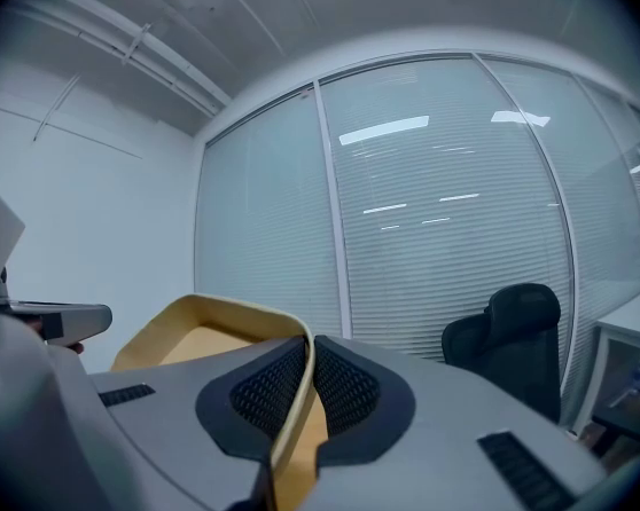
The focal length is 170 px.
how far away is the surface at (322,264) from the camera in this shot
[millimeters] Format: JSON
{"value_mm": 712}
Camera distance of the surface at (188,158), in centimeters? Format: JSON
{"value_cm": 112.8}
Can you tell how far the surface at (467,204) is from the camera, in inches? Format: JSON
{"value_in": 20.4}
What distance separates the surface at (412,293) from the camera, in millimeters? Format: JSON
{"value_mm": 584}
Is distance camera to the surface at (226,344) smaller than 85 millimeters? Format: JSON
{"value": false}
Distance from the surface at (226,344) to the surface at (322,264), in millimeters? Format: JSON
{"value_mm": 585}
